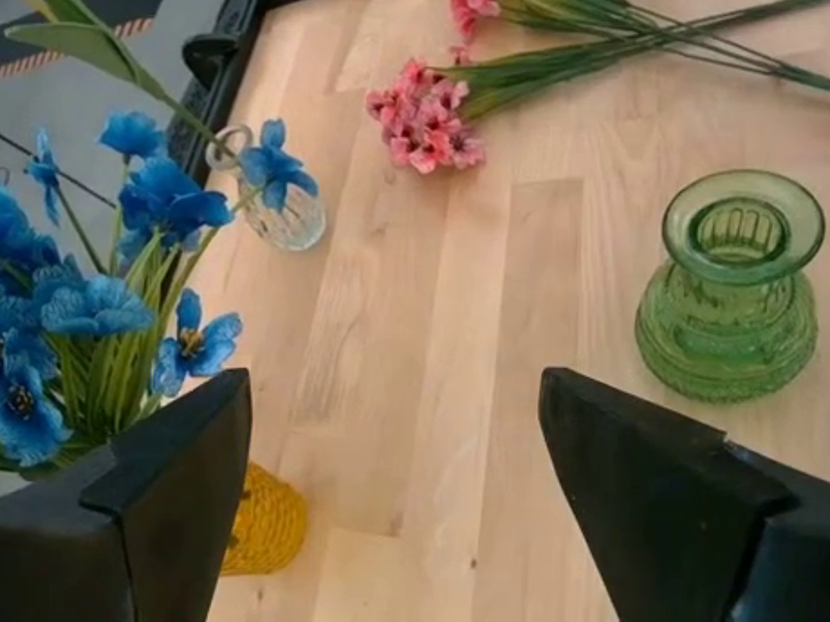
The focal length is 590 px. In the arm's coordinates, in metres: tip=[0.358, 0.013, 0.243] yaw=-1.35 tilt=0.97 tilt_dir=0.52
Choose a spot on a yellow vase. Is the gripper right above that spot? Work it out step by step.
Yellow vase: pixel (267, 538)
Spot straight below the gripper: (554, 573)
Offset right in the picture: about -0.153 m
Offset up in the picture: about 0.024 m
Picture right, in the arm's axes = (cos(yaw), sin(yaw)) = (cos(-1.35), sin(-1.35)) = (0.219, -0.976)
Picture up, in the arm's axes = (-sin(yaw), cos(yaw)) = (0.976, 0.219)
Move = offset right * picture right + offset up * picture up = -0.153 * (0.219, -0.976) + 0.024 * (0.976, 0.219) = (-0.010, 0.155) m
Target = tip + move = (0.358, 0.013) + (-0.010, 0.155) = (0.348, 0.168) m
Distance to move = sqrt((-0.010)^2 + 0.155^2) = 0.155 m
Lined up (within 0.02 m)? 0.155 >= 0.02, so no
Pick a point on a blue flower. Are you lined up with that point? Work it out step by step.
Blue flower: pixel (195, 352)
Spot straight below the gripper: (554, 573)
Offset right in the picture: about -0.065 m
Offset up in the picture: about 0.035 m
Picture right, in the arm's axes = (cos(yaw), sin(yaw)) = (cos(-1.35), sin(-1.35)) = (0.219, -0.976)
Picture up, in the arm's axes = (-sin(yaw), cos(yaw)) = (0.976, 0.219)
Move = offset right * picture right + offset up * picture up = -0.065 * (0.219, -0.976) + 0.035 * (0.976, 0.219) = (0.020, 0.071) m
Target = tip + move = (0.358, 0.013) + (0.020, 0.071) = (0.378, 0.084) m
Distance to move = sqrt(0.020^2 + 0.071^2) = 0.074 m
Lined up (within 0.02 m)? 0.074 >= 0.02, so no
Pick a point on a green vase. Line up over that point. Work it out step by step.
Green vase: pixel (724, 323)
Spot straight below the gripper: (554, 573)
Offset right in the picture: about 0.095 m
Offset up in the picture: about 0.080 m
Picture right, in the arm's axes = (cos(yaw), sin(yaw)) = (cos(-1.35), sin(-1.35)) = (0.219, -0.976)
Picture up, in the arm's axes = (-sin(yaw), cos(yaw)) = (0.976, 0.219)
Move = offset right * picture right + offset up * picture up = 0.095 * (0.219, -0.976) + 0.080 * (0.976, 0.219) = (0.099, -0.075) m
Target = tip + move = (0.358, 0.013) + (0.099, -0.075) = (0.457, -0.062) m
Distance to move = sqrt(0.099^2 + (-0.075)^2) = 0.124 m
Lined up before moving (within 0.02 m)? 0.124 >= 0.02, so no
